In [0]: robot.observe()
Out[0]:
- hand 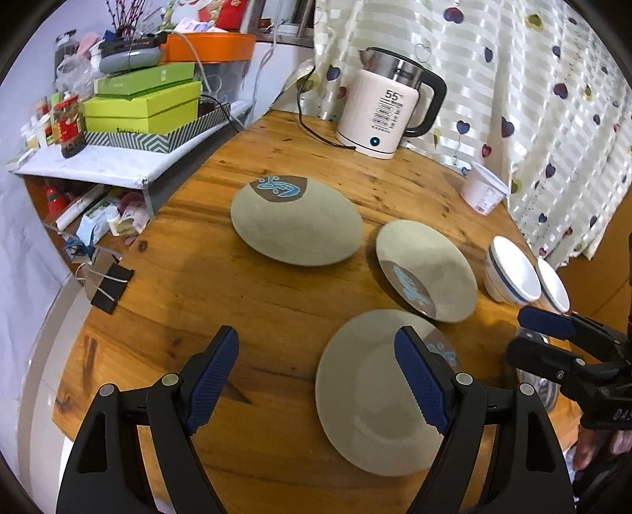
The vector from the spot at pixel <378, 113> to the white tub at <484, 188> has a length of 10.9 inches.
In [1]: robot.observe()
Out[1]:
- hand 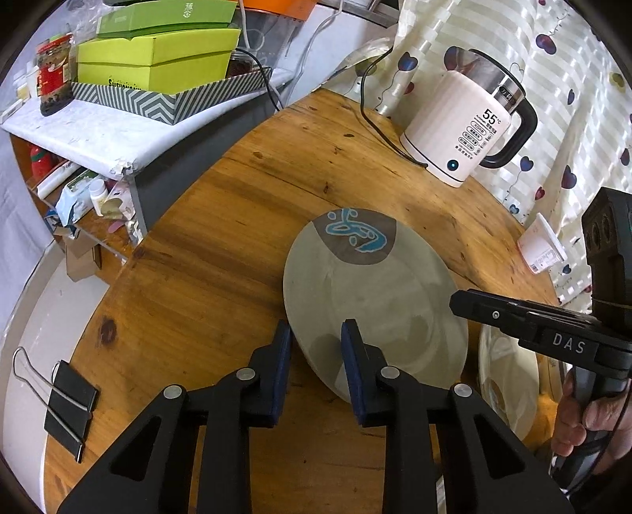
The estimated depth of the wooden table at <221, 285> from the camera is 5.3 inches.
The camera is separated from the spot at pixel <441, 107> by 11.2 inches.
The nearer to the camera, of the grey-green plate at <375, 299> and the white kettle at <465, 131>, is the grey-green plate.
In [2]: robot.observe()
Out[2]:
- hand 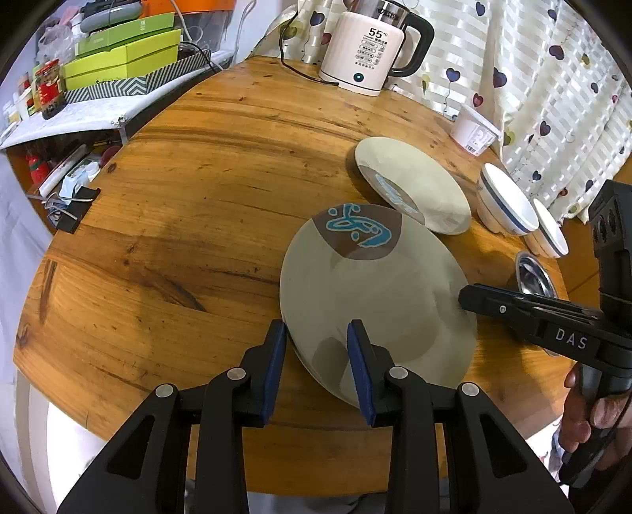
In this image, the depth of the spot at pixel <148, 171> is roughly 6.9 inches.
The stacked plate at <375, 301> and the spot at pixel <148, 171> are 8.8 inches apart.
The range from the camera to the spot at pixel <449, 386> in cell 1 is 5.1 inches.
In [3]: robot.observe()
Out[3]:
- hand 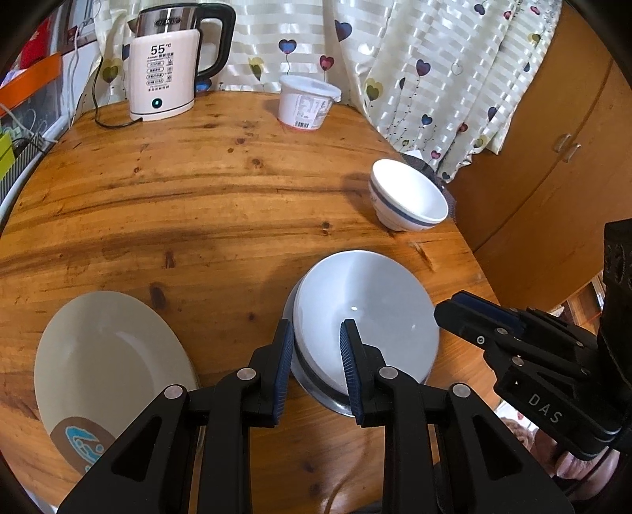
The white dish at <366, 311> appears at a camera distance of 6.8 inches.
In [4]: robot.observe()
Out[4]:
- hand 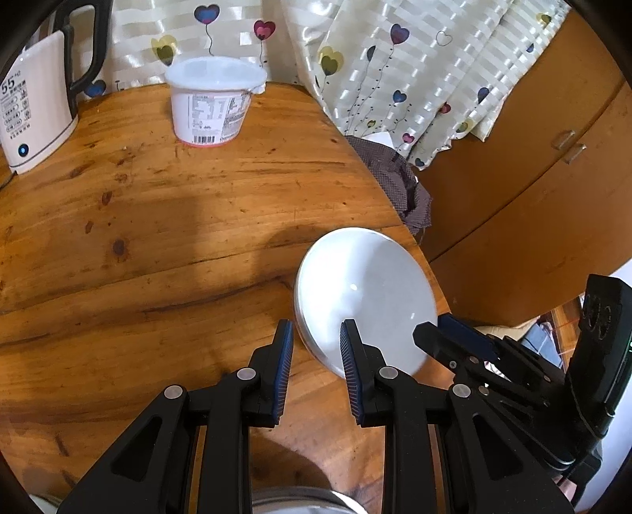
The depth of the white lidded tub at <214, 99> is 7.2 inches.
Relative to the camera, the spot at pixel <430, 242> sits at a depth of 36.5 inches.
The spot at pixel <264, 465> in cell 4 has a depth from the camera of 5.1 inches.
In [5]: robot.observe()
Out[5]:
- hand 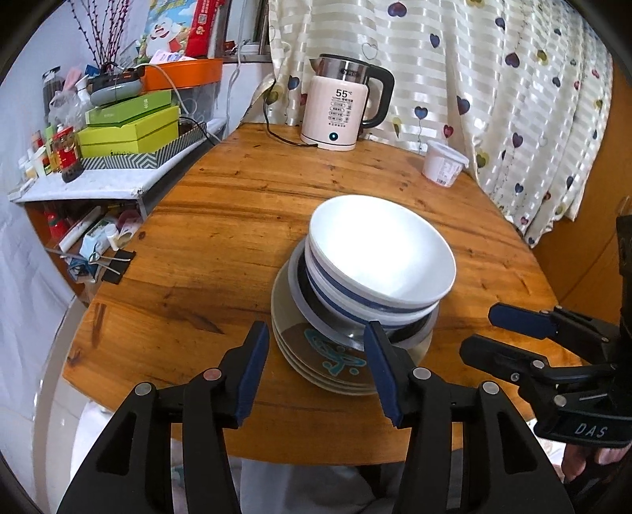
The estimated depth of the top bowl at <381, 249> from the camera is 7.8 inches.
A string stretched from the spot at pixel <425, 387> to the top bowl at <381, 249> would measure 5.6 inches.
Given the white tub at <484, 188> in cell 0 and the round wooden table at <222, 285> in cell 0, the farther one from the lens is the white tub.
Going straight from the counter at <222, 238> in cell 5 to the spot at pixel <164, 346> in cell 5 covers 5.9 inches.
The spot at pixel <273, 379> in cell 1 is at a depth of 3.1 inches.
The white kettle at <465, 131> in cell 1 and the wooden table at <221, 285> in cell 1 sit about 15.1 inches from each other.
